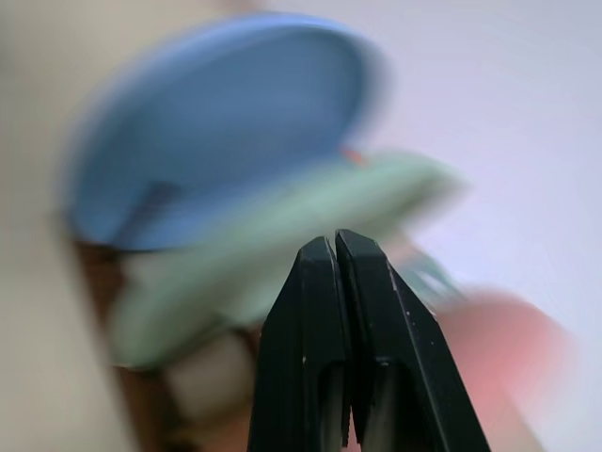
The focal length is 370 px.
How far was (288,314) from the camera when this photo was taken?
67 millimetres

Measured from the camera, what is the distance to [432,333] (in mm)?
64

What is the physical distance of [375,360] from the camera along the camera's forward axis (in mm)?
58

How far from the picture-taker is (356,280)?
0.071 metres

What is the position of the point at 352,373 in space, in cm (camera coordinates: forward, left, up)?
(6.4, -1.0, -2.5)

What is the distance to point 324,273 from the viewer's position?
74 millimetres

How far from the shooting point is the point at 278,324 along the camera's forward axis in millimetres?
65

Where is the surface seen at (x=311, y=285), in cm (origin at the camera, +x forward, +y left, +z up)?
(7.0, -0.3, -1.1)

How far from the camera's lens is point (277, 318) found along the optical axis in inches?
2.61

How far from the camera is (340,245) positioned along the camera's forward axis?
3.28 inches

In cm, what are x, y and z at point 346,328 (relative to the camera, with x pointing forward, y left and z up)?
(6.7, -0.9, -1.8)

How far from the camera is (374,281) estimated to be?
0.070m
